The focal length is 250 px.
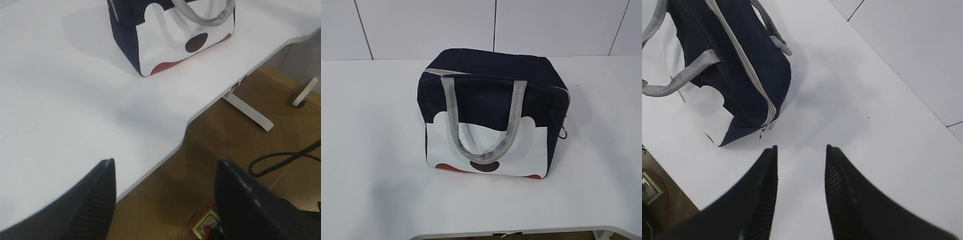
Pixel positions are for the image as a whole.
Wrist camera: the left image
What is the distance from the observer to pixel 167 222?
85.9cm

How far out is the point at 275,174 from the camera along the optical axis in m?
0.975

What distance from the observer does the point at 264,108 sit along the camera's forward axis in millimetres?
1162

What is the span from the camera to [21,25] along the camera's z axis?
472 millimetres

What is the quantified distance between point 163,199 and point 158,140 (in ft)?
2.076

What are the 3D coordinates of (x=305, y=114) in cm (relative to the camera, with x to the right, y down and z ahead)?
(65.9, 0.9, 114.5)

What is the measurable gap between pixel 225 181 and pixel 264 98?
1194mm

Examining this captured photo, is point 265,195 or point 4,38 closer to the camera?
point 265,195

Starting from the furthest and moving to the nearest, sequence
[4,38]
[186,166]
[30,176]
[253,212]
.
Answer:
1. [186,166]
2. [4,38]
3. [30,176]
4. [253,212]

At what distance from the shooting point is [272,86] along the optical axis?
4.082ft

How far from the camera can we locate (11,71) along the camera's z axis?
1.313ft

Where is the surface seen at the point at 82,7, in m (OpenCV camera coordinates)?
(-0.166, -0.218, 0.513)

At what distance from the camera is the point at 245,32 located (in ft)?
1.588

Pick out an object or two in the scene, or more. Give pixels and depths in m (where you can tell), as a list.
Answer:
- white table leg [250,110]: 1.094 m
- black cable [281,160]

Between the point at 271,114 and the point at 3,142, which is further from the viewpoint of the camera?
the point at 271,114

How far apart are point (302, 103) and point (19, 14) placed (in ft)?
3.849

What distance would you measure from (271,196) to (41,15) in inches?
21.24

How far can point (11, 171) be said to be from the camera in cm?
30.4
